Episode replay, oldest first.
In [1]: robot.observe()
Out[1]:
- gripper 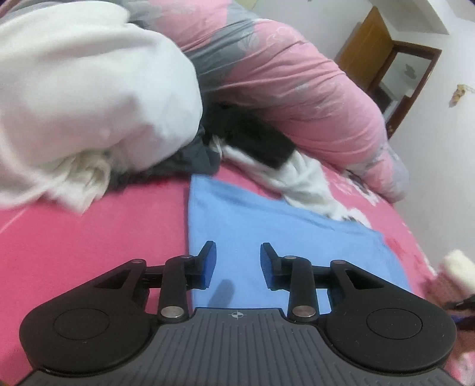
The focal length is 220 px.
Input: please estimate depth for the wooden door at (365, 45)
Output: 63.6 inches
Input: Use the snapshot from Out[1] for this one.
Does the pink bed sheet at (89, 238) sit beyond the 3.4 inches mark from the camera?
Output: Yes
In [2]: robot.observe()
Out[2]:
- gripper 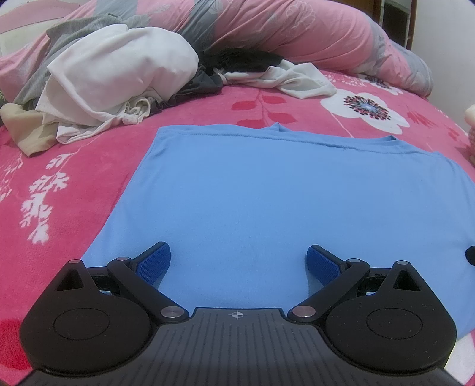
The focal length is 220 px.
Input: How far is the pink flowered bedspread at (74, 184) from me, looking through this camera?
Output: 8.1 inches
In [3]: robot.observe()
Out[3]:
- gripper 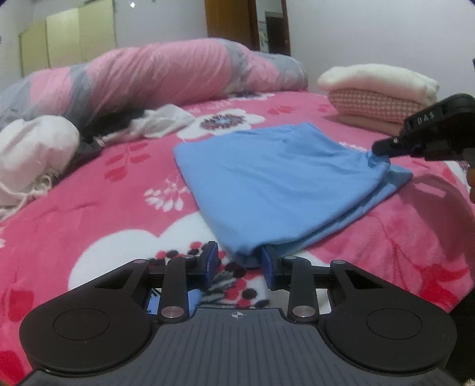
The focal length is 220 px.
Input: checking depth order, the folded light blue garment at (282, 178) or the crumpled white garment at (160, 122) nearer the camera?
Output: The folded light blue garment
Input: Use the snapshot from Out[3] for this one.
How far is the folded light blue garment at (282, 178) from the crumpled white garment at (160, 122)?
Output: 17.1 inches
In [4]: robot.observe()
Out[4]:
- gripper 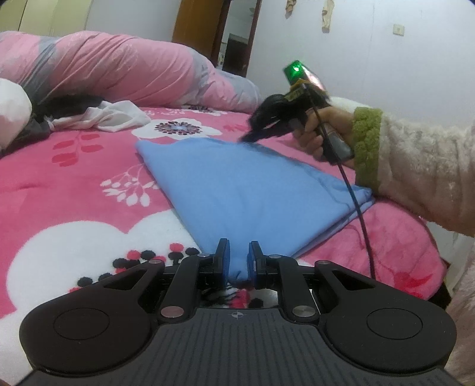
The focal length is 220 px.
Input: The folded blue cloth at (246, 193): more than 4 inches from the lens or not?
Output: Yes
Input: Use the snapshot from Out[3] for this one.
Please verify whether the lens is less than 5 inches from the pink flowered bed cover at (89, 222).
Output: No
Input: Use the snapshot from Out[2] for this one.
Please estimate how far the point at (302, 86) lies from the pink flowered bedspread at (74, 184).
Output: 18.0 inches
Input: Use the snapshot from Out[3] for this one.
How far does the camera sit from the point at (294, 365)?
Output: 1.6 inches
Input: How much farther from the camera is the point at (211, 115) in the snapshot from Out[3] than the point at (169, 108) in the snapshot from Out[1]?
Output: 17.4 inches
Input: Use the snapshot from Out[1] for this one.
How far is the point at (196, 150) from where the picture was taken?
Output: 11.1 inches
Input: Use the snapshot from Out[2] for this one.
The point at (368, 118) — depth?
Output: 14.8 inches
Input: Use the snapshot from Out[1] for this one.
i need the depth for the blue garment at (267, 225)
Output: 11.4 inches
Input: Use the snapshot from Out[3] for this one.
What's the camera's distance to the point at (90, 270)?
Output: 6.7 inches
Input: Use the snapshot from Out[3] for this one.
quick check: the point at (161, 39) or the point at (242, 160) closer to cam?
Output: The point at (242, 160)
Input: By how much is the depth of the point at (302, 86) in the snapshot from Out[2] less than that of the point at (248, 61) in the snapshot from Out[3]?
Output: 18.2 inches
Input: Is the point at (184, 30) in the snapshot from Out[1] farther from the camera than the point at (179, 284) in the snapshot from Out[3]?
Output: Yes
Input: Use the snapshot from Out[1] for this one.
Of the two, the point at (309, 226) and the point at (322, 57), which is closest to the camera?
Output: The point at (309, 226)
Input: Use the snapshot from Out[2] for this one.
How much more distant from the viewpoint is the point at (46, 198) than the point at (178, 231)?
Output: 1.0 inches
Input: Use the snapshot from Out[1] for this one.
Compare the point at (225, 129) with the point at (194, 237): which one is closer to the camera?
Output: The point at (194, 237)
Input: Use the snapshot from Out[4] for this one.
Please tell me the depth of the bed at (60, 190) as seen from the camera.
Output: 7.5 inches
